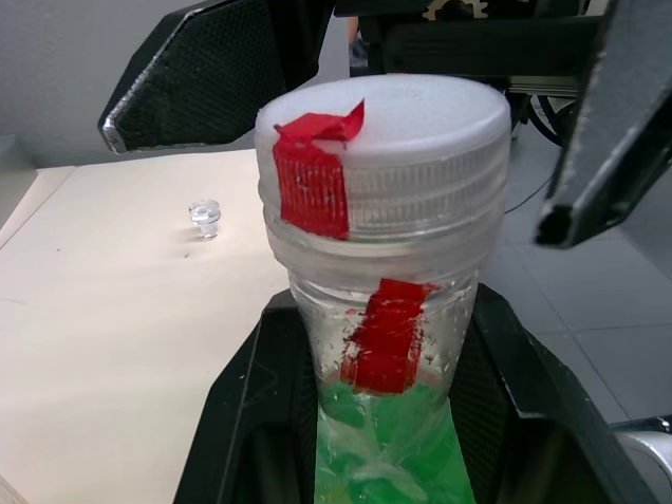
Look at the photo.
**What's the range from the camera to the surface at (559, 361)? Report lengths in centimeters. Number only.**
6.1

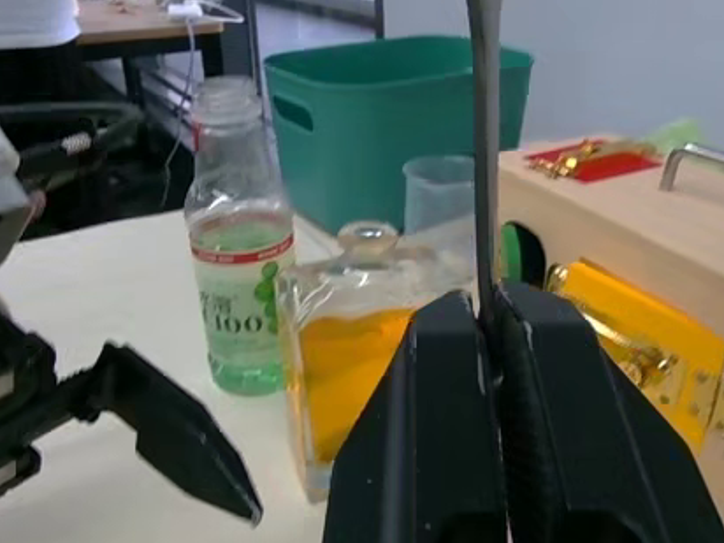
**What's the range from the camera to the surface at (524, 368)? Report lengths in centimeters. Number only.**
7.0

